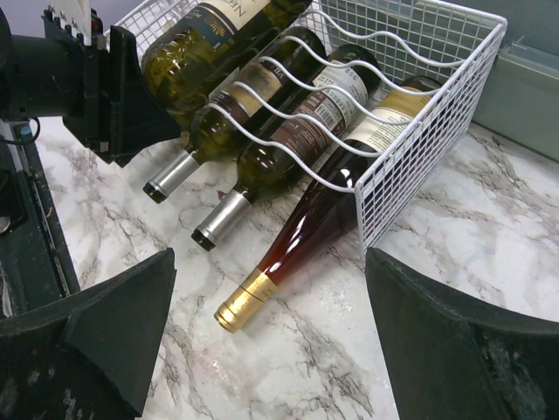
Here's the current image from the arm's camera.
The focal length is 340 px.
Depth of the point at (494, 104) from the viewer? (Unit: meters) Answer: 0.363m
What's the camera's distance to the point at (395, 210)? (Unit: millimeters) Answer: 340mm
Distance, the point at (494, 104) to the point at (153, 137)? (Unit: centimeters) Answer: 35.7cm
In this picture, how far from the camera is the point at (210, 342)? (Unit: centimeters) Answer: 35.5cm
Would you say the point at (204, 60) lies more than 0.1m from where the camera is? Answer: yep
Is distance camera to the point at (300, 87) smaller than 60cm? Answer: yep
